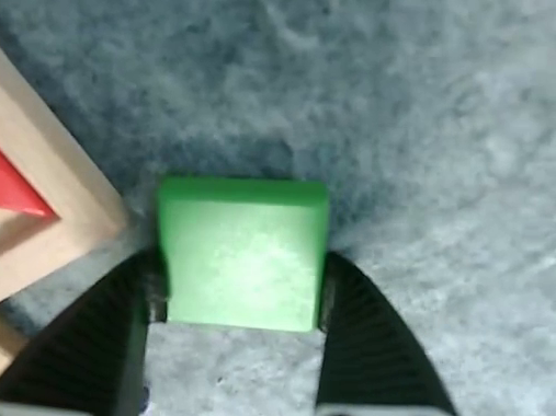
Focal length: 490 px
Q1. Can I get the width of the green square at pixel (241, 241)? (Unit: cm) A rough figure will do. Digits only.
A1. 3

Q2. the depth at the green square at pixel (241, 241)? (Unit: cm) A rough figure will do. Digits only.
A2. 10

